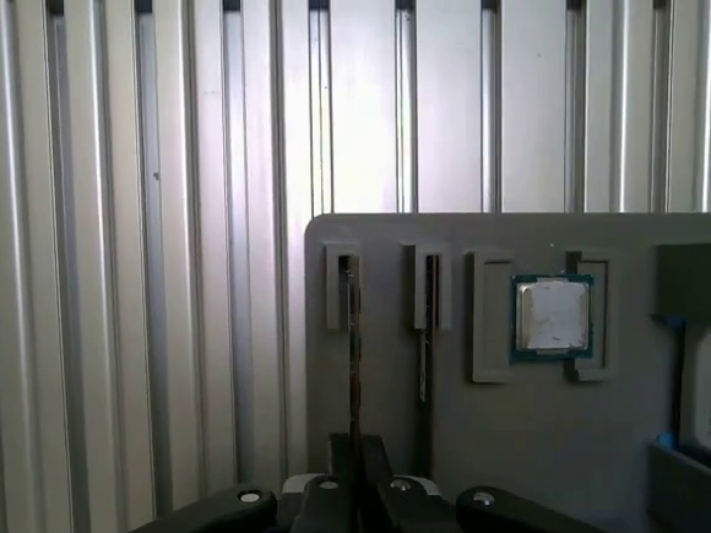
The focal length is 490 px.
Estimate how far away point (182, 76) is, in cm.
21.9
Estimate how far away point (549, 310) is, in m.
0.208
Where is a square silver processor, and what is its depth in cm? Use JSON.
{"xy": [552, 325], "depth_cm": 20.8}
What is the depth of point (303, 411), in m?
0.228
